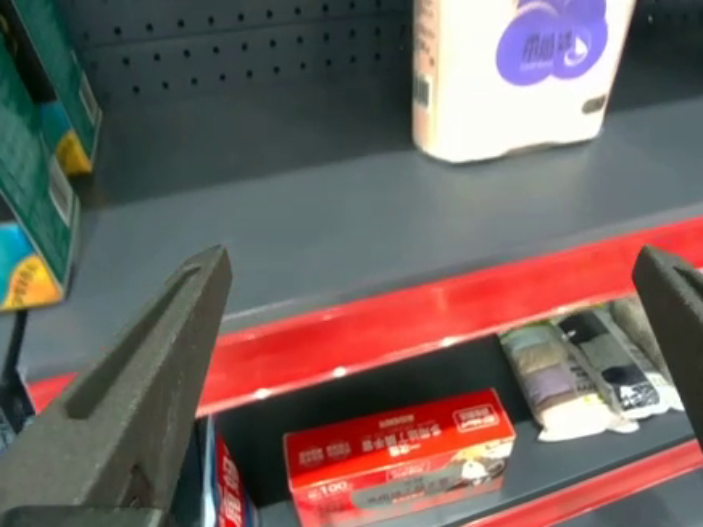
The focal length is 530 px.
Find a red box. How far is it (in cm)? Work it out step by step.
Position in the image: (381, 466)
Edge pixels: (291, 487), (513, 438)
Apparent size = √((513 − 291)² + (487 − 438)²) = 227 px
Actual size ≈ 23.4 cm
Distance from the camera = focal length × actual size / apparent size = 530 × 23.4 / 227 = 54.6 cm
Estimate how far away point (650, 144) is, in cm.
41.5
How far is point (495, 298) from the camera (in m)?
0.315
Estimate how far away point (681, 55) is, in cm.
55.7
